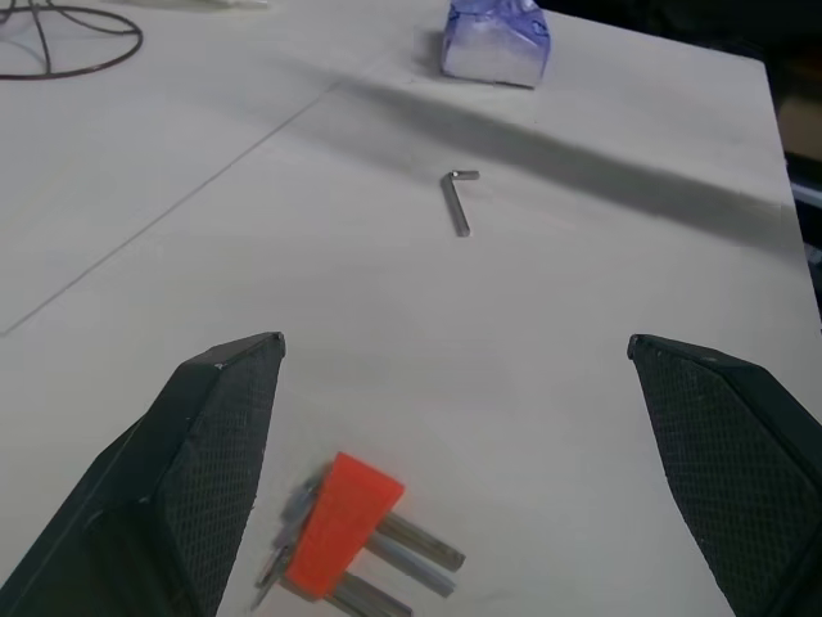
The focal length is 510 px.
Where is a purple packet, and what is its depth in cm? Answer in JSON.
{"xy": [495, 39], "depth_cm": 44.5}
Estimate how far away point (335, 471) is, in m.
0.195
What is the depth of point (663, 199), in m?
0.371
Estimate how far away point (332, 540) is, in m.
0.180
